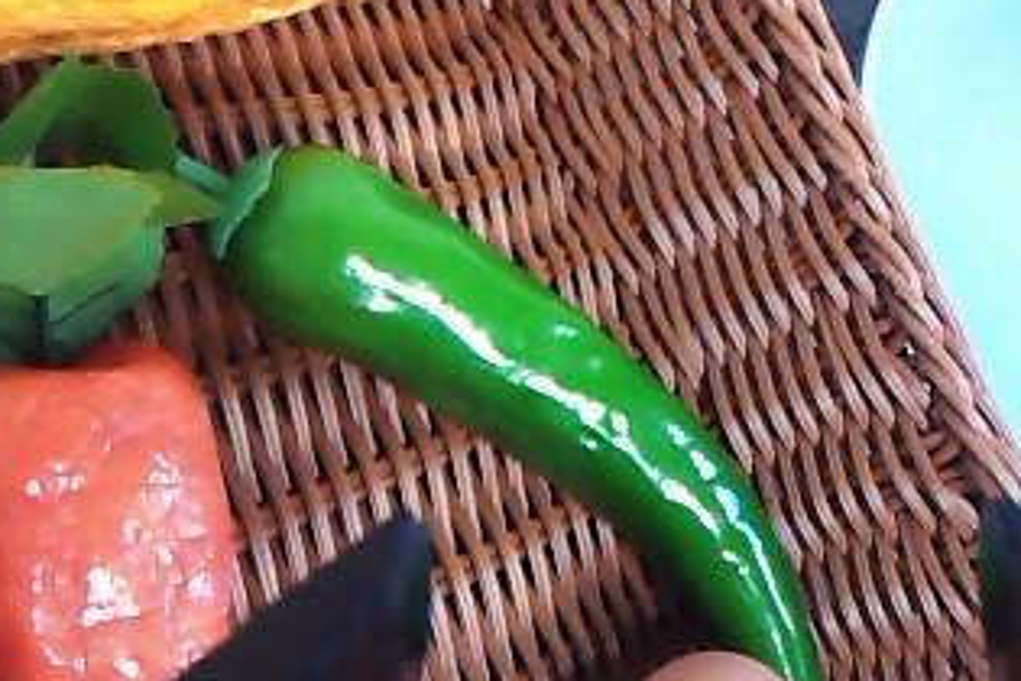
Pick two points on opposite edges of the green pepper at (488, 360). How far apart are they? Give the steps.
Real size ≈ 12.2 cm
Edges: (238, 182), (795, 580)
Apparent size = sqrt((795 - 238)^2 + (580 - 182)^2) = 685 px
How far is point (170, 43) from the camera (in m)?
0.26
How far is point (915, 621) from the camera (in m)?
0.28
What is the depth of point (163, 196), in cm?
19.6
